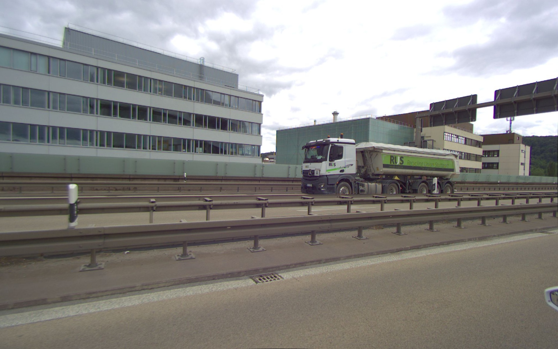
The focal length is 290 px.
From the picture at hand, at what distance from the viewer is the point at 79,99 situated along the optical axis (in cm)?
3343

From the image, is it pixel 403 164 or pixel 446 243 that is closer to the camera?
pixel 446 243

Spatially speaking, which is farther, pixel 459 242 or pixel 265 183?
pixel 265 183

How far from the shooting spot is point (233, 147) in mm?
46748

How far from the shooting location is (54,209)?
211 inches

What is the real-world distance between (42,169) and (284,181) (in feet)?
49.0

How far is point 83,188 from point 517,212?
22.0 metres

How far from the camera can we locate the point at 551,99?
70.7 feet

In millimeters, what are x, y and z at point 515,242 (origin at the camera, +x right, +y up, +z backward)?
(5588, -1517, -6830)

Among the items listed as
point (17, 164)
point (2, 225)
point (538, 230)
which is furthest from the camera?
point (17, 164)

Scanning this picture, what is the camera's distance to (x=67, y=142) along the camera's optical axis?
33.0 meters

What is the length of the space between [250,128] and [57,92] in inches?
1020

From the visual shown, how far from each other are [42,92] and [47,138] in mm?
4717

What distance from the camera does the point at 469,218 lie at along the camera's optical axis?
384 inches

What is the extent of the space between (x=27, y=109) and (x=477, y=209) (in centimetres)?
4024

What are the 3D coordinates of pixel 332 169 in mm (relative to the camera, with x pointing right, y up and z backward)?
(2816, 391, -15649)

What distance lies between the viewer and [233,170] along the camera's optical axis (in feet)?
70.3

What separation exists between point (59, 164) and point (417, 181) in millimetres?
22524

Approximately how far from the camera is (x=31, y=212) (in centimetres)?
513

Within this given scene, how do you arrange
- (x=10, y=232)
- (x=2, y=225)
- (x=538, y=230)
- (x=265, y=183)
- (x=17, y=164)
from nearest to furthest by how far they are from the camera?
(x=10, y=232), (x=2, y=225), (x=538, y=230), (x=17, y=164), (x=265, y=183)

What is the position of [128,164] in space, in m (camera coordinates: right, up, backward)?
(-9.65, 0.75, -18.11)

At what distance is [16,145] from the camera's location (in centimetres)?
2996

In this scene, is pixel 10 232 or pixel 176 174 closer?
pixel 10 232
